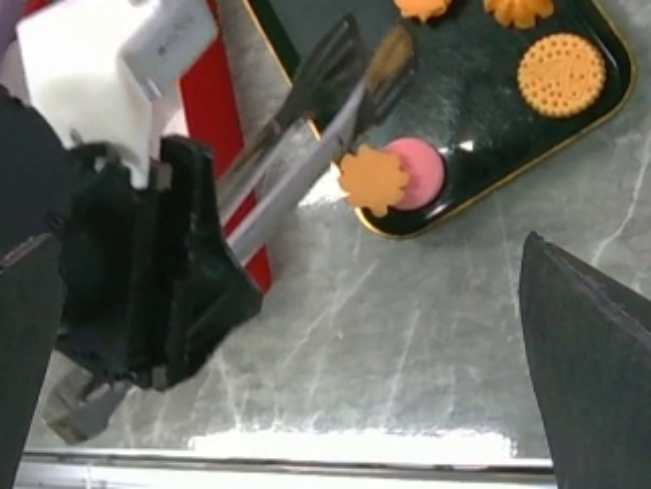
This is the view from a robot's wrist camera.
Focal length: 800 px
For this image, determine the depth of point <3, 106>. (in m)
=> Point <3, 106> has a depth from the camera of 0.197m.
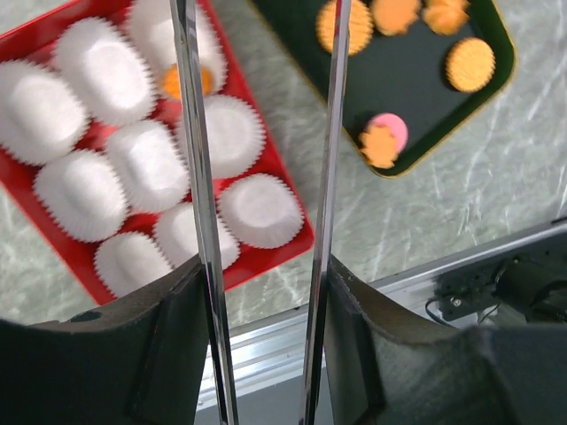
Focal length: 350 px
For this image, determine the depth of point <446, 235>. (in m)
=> Point <446, 235> has a depth from the camera of 0.418m.
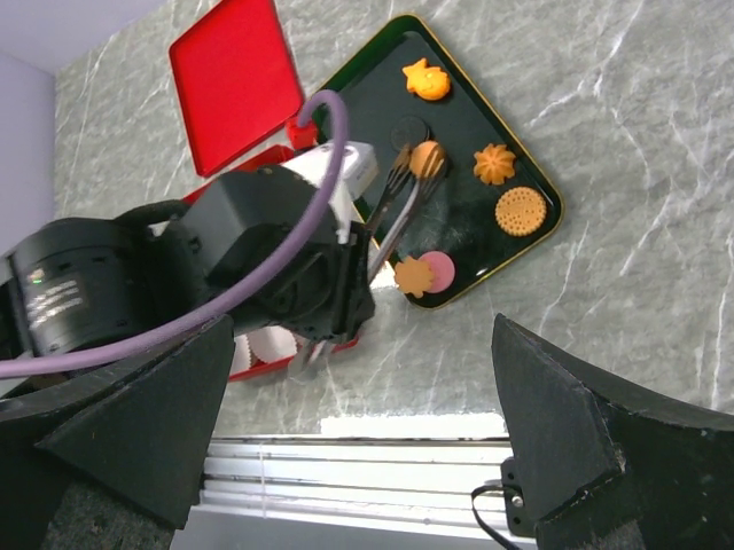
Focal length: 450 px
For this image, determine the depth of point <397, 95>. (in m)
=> Point <397, 95> has a depth from the camera of 0.529m.
